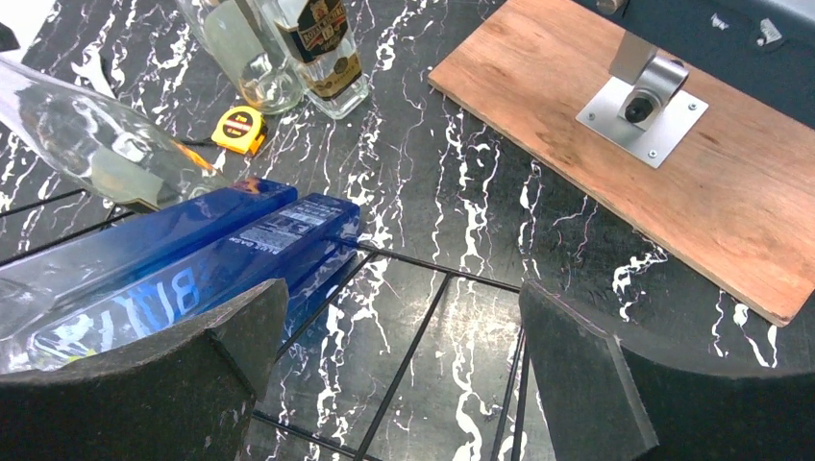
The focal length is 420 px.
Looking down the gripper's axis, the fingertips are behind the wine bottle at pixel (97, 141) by 0.192m.
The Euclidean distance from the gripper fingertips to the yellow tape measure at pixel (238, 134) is 0.431m.
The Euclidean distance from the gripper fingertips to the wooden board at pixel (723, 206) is 0.408m.
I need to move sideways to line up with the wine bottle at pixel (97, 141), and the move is 0.245m to the left.
